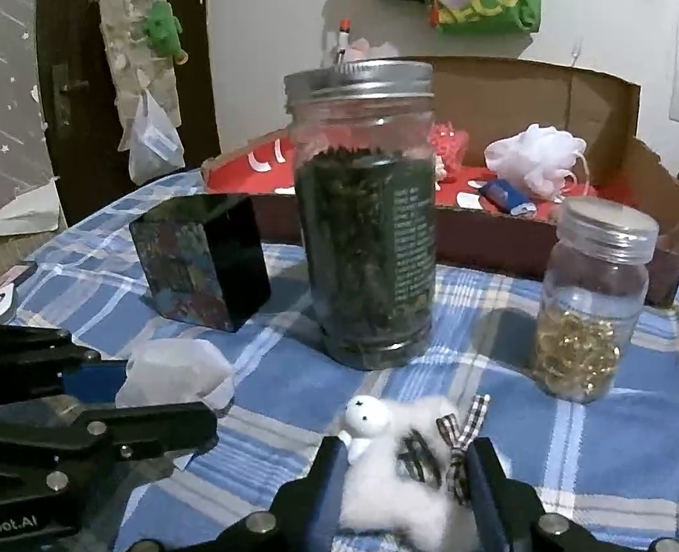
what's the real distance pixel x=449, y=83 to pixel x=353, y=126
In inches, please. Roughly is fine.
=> 14
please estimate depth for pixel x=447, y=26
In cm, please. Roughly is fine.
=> 99
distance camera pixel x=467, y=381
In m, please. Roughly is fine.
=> 0.16
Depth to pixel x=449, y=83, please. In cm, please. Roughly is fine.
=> 42
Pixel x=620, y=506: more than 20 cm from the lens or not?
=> Nope
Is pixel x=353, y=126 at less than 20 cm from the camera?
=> Yep
